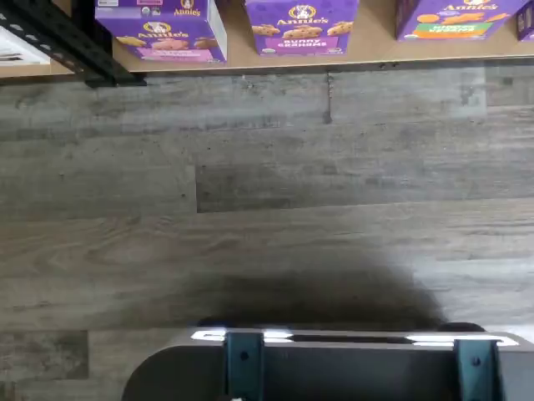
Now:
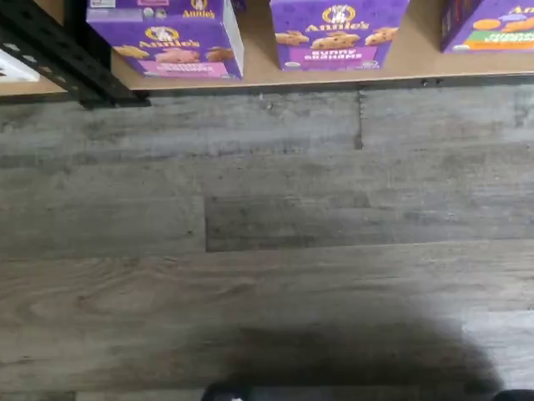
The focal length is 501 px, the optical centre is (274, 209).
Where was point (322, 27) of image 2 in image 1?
[290, 22]
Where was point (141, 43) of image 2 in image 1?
[139, 34]
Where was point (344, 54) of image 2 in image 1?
[311, 43]
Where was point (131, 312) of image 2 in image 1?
[134, 263]
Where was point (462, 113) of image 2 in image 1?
[417, 92]
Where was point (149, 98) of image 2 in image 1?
[146, 79]
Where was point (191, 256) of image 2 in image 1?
[184, 216]
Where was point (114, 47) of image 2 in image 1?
[117, 37]
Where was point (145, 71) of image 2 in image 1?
[143, 56]
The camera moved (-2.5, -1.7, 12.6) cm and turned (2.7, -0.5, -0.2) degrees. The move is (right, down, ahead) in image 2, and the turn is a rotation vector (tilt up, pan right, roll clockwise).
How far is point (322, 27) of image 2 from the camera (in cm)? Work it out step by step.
Match in image 1: (290, 22)
Lens distortion: small
Without the rotation = (290, 22) rotated by (-2.7, 0.5, 0.2) degrees = (295, 48)
Shift in x = 295 - 322 = -27 px
Pixels from centre = 295 - 274 = 21 px
Depth = (focal length * move right - pixels from centre * move ahead) / shift = (501 * (-2.5) - 21 * 12.6) / (-27) = (-1252.5 - 264.6) / (-27) = -1517.1 / (-27) = 56.2 cm
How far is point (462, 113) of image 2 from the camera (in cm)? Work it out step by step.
Match in image 1: (417, 92)
Lens distortion: small
Without the rotation = (417, 92) rotated by (-2.7, 0.5, 0.2) degrees = (421, 117)
Shift in x = 421 - 462 = -41 px
Pixels from centre = 421 - 274 = 147 px
Depth = (focal length * move right - pixels from centre * move ahead) / shift = (501 * (-2.5) - 147 * 12.6) / (-41) = (-1252.5 - 1852.2) / (-41) = -3104.7 / (-41) = 75.7 cm
